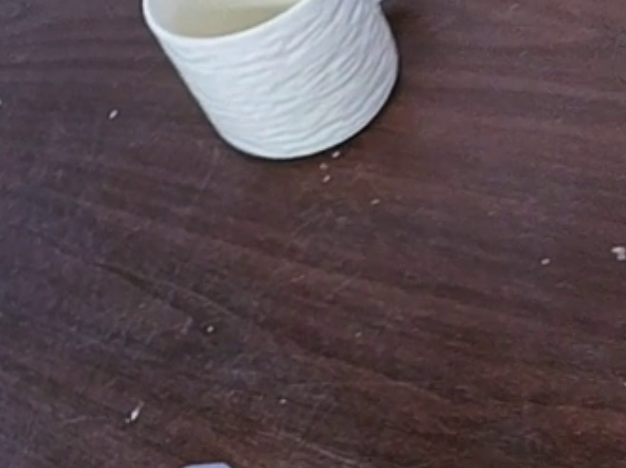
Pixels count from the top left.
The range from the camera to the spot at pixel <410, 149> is 0.296 metres.
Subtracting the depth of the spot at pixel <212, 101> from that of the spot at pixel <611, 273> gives -0.037 metres.
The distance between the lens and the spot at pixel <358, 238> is 0.285 metres.
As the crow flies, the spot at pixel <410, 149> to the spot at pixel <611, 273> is 0.107 metres.
